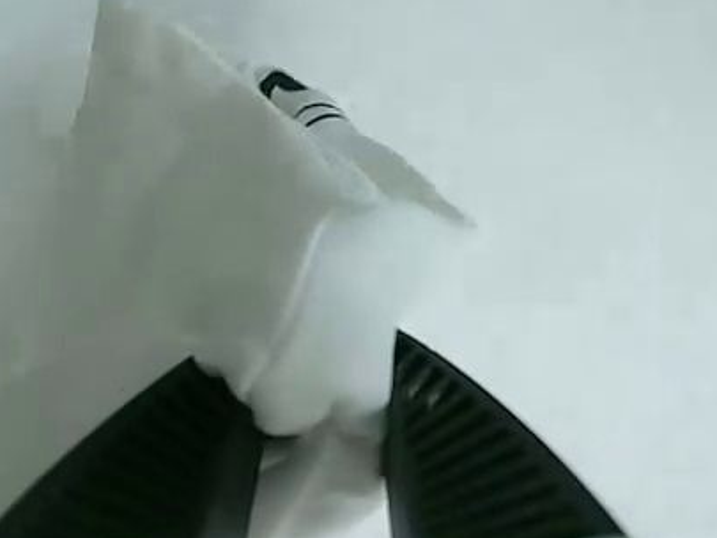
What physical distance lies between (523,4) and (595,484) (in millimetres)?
228

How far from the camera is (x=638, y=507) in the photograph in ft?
1.177

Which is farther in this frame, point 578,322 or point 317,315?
point 578,322

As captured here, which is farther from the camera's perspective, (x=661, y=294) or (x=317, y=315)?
(x=661, y=294)

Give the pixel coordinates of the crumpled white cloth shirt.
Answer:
(225, 223)

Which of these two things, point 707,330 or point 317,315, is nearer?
point 317,315

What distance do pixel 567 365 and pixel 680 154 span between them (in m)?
0.127

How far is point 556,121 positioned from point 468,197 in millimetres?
63

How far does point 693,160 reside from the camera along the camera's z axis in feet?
1.307

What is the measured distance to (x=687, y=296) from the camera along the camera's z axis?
1.256 feet

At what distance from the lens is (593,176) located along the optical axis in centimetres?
38.1

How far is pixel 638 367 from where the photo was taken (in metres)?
0.369

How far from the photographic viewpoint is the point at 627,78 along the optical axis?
15.58 inches

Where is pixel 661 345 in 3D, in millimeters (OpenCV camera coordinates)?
(141, 36, 374)

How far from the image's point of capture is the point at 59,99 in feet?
1.052

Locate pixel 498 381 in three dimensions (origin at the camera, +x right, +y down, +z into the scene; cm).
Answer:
(6.1, 4.9, 35.1)

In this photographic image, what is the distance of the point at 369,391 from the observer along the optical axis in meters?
0.127

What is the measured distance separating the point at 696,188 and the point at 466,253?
131mm
